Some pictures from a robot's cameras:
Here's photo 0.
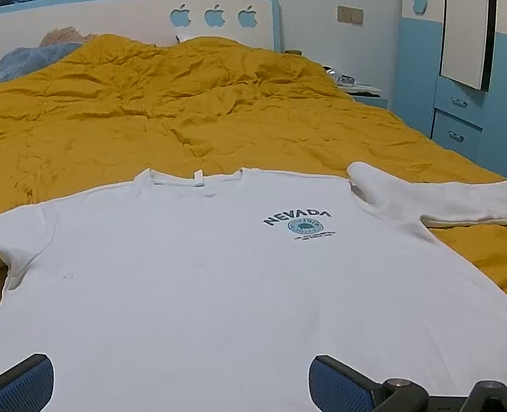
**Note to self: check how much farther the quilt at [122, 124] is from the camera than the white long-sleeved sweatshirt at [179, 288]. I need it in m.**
About 0.650 m.

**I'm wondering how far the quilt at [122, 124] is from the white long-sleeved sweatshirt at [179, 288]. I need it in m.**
Just about 0.758 m.

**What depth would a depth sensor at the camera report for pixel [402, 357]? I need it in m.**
The camera is 0.297 m from pixel [402, 357].

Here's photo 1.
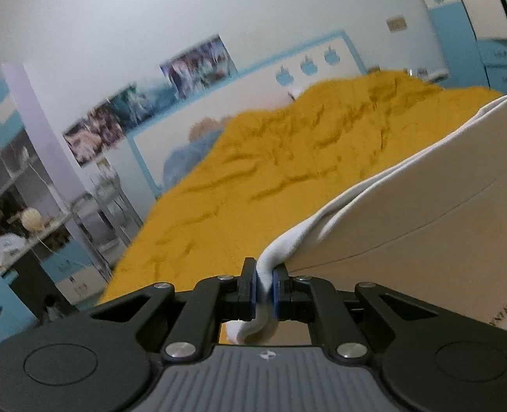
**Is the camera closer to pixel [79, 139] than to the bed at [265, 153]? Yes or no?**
No.

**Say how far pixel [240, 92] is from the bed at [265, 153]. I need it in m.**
Approximately 0.665 m.

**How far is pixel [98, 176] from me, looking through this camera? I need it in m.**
I'd estimate 1.855 m.

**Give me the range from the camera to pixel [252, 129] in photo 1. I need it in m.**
It's 1.329 m away.

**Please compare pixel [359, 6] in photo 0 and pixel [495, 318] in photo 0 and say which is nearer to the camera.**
pixel [495, 318] in photo 0

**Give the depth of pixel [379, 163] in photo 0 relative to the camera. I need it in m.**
0.785 m, roughly.

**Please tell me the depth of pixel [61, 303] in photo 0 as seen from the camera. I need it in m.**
The depth is 0.341 m.

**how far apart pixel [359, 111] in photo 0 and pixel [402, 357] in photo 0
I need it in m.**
About 1.096 m apart.

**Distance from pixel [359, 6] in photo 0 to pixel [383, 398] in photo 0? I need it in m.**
Straight line: 2.469 m.

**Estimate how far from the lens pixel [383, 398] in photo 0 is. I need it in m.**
It's roughly 0.097 m from the lens.

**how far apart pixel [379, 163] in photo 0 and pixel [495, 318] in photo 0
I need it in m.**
0.481 m

